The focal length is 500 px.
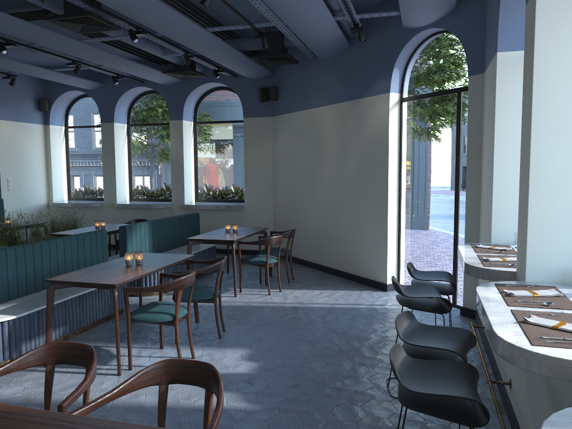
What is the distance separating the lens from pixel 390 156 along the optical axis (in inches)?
262

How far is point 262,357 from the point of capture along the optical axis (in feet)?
14.5

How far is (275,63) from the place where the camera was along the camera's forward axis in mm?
7994

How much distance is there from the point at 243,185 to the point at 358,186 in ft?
11.8

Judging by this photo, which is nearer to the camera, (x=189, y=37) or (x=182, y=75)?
(x=189, y=37)

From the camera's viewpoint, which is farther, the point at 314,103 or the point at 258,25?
the point at 314,103

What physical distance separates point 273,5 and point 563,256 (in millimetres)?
3856

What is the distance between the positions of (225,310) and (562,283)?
3.89 meters

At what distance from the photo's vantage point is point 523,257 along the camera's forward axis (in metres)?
3.00

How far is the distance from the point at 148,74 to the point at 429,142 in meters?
5.26

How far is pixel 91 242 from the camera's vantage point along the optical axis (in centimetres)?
581

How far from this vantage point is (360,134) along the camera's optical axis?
7145 millimetres

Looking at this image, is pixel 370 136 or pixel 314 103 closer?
pixel 370 136

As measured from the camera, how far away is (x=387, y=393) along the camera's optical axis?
3701mm

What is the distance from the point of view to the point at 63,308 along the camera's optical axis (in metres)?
4.79

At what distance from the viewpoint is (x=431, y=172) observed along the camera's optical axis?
6.26 metres

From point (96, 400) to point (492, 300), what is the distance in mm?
1922

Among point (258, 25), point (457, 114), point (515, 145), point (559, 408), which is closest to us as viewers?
point (559, 408)

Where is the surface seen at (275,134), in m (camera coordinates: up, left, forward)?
(1.52, 0.20, 9.37)

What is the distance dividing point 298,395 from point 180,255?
7.42ft

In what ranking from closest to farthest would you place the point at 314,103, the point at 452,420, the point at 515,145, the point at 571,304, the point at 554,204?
the point at 452,420
the point at 571,304
the point at 554,204
the point at 515,145
the point at 314,103

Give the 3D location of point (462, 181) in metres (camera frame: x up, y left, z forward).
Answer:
(0.39, -2.08, 5.84)

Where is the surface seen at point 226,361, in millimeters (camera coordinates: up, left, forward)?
(-1287, 522, 4349)
